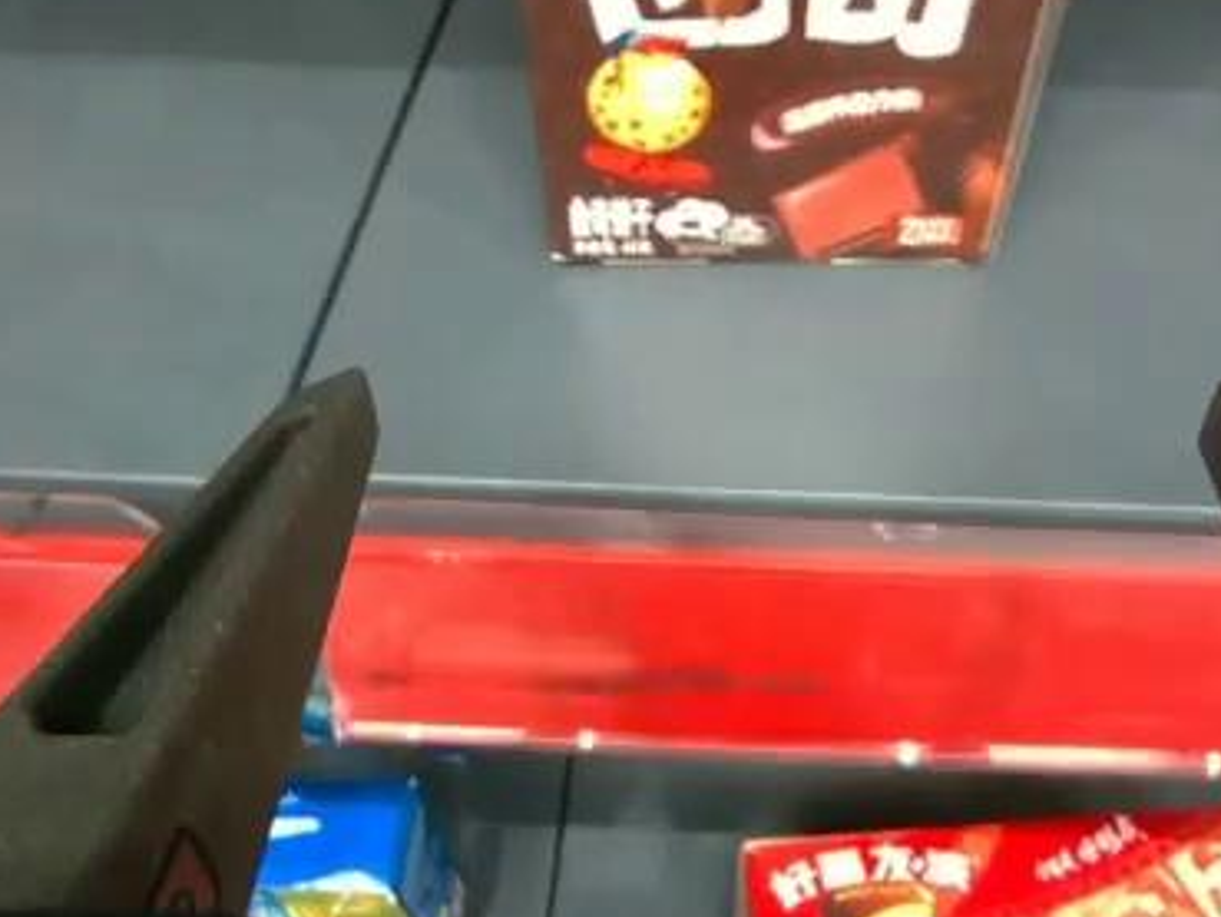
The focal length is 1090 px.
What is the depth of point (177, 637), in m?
0.083
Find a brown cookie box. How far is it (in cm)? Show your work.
Position in the image: (792, 48)
Endpoints: (531, 56), (1047, 56)
Span in the image = 1047 - 531 = 516 px
Physical span: about 8.9 cm
Depth = focal length * physical span / span in the image = 1090 * 8.9 / 516 = 18.8 cm
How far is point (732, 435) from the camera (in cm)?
19.6
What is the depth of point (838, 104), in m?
0.193
